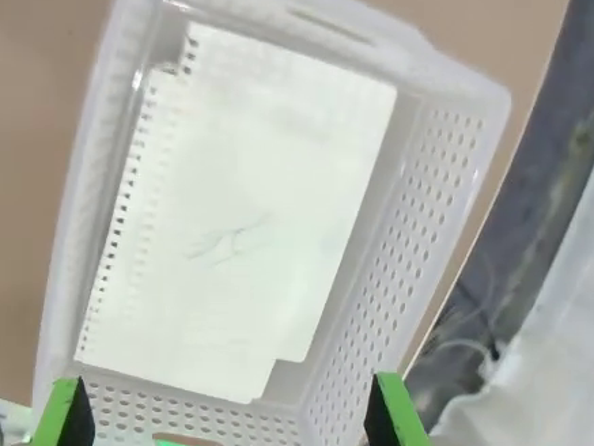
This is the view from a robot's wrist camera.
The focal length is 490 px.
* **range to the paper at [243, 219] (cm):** 32.2
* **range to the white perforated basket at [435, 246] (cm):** 28.3
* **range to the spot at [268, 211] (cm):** 32.4
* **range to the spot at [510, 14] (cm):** 32.4
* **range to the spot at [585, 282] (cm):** 133.6
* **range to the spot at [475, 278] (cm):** 144.7
